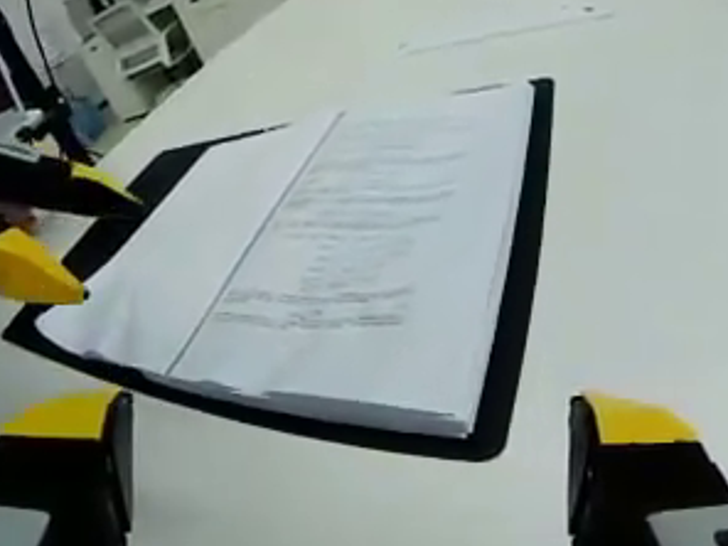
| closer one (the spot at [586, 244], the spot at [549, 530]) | The spot at [549, 530] |
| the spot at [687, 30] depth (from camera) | 36.9 cm |
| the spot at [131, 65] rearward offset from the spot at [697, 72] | 272.9 cm |
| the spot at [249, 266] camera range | 35.4 cm |
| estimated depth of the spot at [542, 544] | 17.0 cm |
